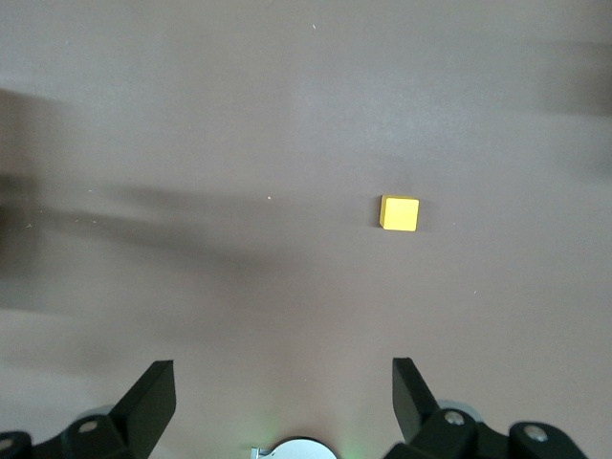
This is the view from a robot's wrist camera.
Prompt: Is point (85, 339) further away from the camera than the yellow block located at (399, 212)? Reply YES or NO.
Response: YES

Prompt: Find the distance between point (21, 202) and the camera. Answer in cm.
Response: 64.9 cm

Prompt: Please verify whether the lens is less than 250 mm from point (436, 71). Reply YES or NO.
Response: NO

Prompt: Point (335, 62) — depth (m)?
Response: 0.574 m

